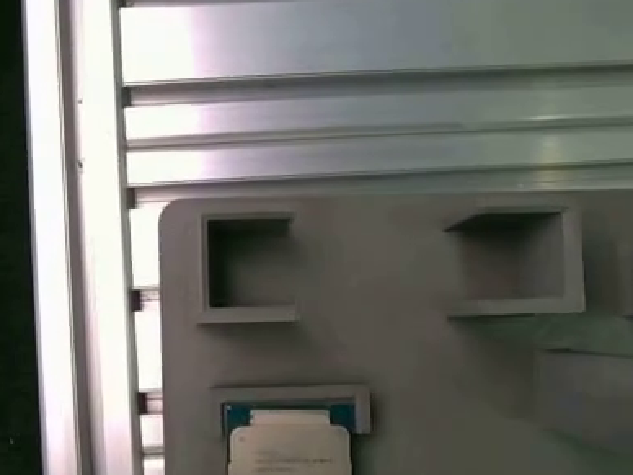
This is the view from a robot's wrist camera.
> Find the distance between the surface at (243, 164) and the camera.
approx. 256 mm
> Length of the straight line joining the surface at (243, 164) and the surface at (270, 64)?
approx. 41 mm
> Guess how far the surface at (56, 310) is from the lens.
approx. 238 mm
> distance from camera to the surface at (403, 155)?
approx. 264 mm
